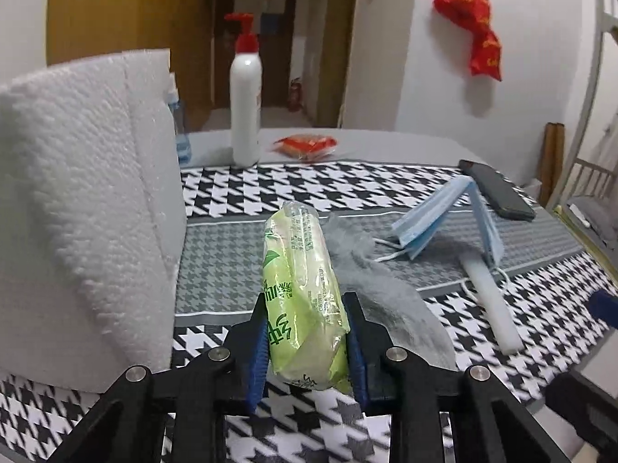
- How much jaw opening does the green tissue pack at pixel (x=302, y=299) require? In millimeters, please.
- 29 millimeters wide.
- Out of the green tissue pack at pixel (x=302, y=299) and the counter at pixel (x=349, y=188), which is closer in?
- Looks like the green tissue pack.
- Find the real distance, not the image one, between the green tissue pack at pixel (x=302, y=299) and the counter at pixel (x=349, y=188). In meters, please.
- Approximately 0.250 meters.
